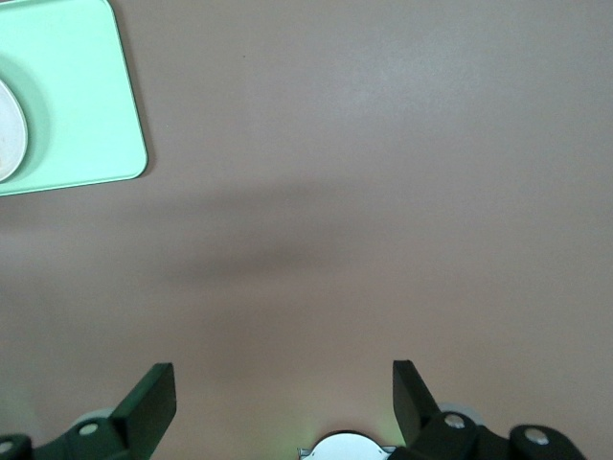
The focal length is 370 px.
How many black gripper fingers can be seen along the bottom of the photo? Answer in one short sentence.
There are two black gripper fingers.
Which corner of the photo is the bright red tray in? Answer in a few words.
The tray is mint green, top left.
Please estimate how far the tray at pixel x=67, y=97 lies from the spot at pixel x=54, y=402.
about 574 millimetres
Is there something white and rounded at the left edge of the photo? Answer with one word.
Yes
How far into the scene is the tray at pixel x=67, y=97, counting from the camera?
about 553 millimetres
